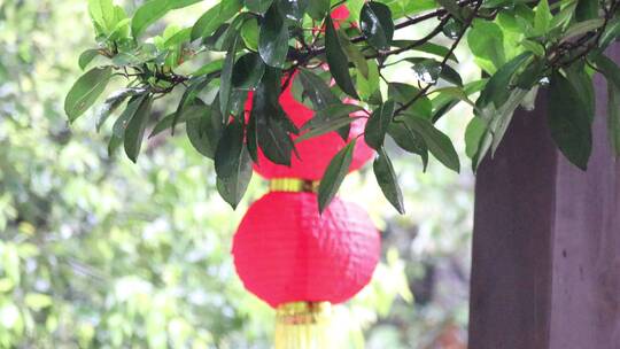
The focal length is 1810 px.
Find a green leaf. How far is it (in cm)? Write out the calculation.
Location: (570, 122)
Edge pixels: (556, 72), (582, 169)
Span in pixels = sqrt((582 - 556)^2 + (169 - 72)^2) = 100 px
True span: about 9.4 cm
Distance from the camera = focal length * true span / span in pixels = 1810 * 9.4 / 100 = 170.1 cm
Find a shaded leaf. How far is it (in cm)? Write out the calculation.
Location: (232, 164)
Edge pixels: (233, 119), (233, 208)
Span in pixels = 208 - 119 = 89 px
True span: about 8.5 cm
Distance from the camera = focal length * true span / span in pixels = 1810 * 8.5 / 89 = 172.9 cm
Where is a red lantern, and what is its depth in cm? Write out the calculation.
Location: (304, 249)
Edge pixels: (233, 247), (378, 251)
Span in pixels = sqrt((378 - 233)^2 + (251 - 247)^2) = 145 px
True span: about 23.0 cm
Distance from the camera = focal length * true span / span in pixels = 1810 * 23.0 / 145 = 287.1 cm
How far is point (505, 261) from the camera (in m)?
2.17
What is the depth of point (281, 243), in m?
2.85
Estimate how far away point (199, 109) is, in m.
1.78
